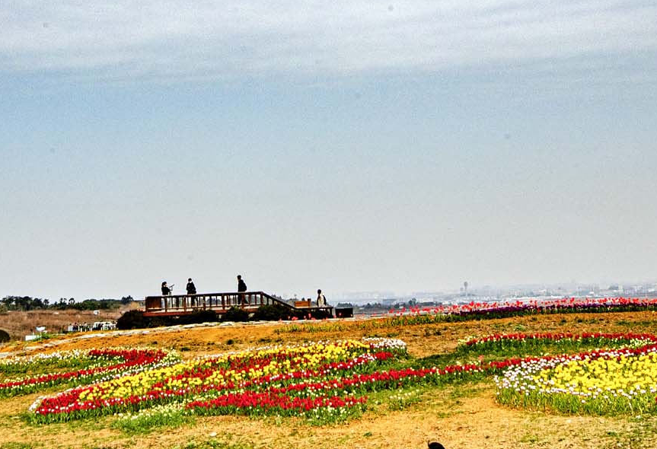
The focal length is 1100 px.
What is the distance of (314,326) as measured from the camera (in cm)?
3867

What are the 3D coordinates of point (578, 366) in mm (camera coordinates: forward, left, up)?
(24029, -5186, -2915)

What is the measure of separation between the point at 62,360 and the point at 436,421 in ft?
61.6

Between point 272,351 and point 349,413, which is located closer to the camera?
point 349,413

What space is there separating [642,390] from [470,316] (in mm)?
19212

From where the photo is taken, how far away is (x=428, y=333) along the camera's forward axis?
3504 cm

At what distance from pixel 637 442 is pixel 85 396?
14.2 metres

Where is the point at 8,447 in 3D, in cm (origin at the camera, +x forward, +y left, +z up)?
(2299, 665, -461)

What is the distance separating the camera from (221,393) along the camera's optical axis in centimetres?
2624

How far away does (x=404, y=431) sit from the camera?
20633 millimetres

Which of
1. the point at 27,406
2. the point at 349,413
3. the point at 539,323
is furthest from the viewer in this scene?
the point at 539,323

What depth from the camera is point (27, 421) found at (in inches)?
1018

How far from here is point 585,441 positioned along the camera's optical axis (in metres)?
18.4

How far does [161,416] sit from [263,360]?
22.3ft

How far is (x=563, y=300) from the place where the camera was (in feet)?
151

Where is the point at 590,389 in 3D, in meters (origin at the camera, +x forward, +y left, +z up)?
(21.60, -4.86, -3.04)

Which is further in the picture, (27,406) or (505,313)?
(505,313)

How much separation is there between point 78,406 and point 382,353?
8.52 meters

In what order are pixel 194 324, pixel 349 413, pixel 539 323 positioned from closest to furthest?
pixel 349 413 < pixel 539 323 < pixel 194 324

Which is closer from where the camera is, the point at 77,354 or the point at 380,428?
the point at 380,428

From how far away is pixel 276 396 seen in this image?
24.5 m

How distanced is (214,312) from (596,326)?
17908 millimetres

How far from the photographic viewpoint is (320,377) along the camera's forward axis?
27.3 m
